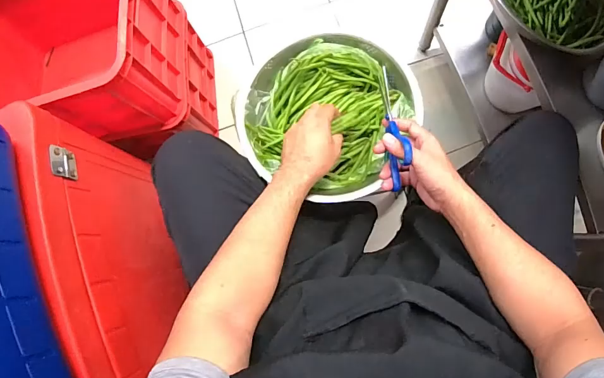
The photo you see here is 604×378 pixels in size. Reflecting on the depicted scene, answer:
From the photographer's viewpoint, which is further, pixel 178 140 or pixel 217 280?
pixel 178 140

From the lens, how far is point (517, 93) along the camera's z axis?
29.06 inches

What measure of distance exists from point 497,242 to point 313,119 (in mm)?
309

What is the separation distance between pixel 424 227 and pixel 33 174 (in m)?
0.583

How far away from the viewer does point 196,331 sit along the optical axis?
0.398 metres

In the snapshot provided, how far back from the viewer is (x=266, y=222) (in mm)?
497

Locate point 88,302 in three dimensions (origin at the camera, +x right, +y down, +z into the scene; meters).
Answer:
(-0.318, 0.177, 0.499)

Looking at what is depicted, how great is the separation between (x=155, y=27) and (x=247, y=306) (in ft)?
2.001

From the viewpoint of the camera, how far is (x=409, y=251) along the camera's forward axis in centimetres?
58.0

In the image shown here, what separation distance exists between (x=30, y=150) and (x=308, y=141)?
418 mm

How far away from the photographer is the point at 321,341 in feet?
1.413

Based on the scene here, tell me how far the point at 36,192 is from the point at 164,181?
201 millimetres

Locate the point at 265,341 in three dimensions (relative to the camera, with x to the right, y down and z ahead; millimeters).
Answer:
(-47, 195, 468)

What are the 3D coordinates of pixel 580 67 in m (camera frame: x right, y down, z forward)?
(0.508, -0.210, 0.546)

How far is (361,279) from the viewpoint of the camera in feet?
1.536

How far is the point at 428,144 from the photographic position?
51.2 centimetres

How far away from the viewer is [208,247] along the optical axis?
0.517 metres

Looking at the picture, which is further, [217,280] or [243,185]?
[243,185]

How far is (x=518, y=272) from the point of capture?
41.7 cm

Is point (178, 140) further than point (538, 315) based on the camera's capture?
Yes

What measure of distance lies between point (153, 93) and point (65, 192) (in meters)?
0.310
